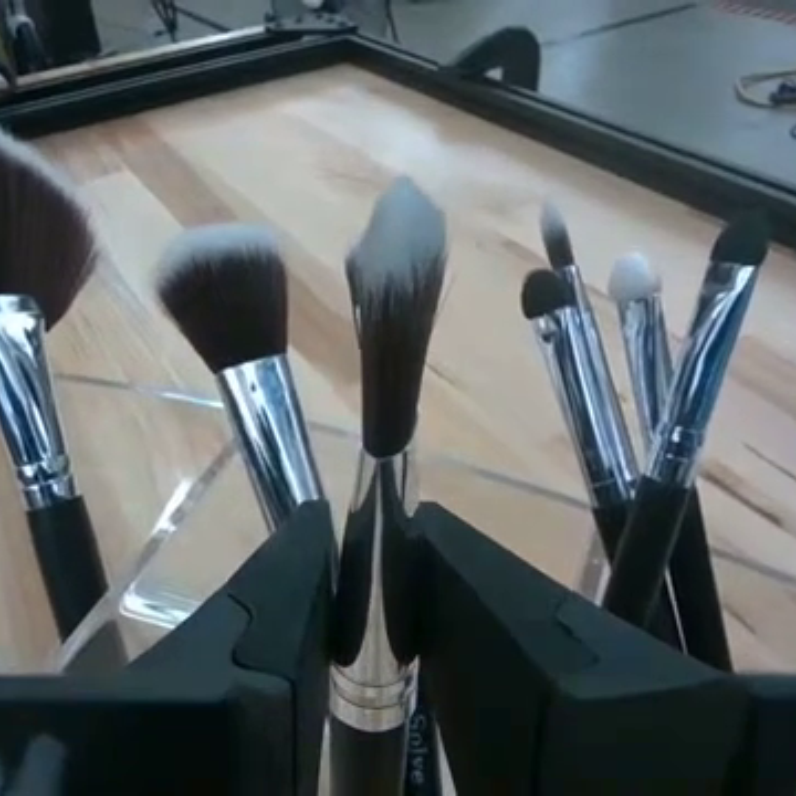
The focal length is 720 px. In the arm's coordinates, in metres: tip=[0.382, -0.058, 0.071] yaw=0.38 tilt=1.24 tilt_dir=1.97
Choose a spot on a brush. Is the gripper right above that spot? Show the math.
Brush: pixel (390, 379)
Where the gripper would land: (370, 523)
Error right in the image: about 0.002 m
Error up in the image: about -0.005 m, after correcting for the viewing angle (in raw pixels, the point is above the landing spot)
Image right, in the arm's axes = (cos(yaw), sin(yaw)) = (cos(0.38), sin(0.38)) = (0.929, 0.371)
Image up, in the arm's axes = (-sin(yaw), cos(yaw)) = (-0.371, 0.929)
Move = error right * image right + error up * image up = 0.002 * (0.929, 0.371) + (-0.005) * (-0.371, 0.929) = (0.004, -0.004) m
Goal = tip + move = (0.382, -0.058) + (0.004, -0.004) = (0.386, -0.062) m
Length of the move = sqrt(0.004^2 + (-0.004)^2) = 0.006 m
Lined up (within 0.02 m)? 0.006 < 0.02, so yes
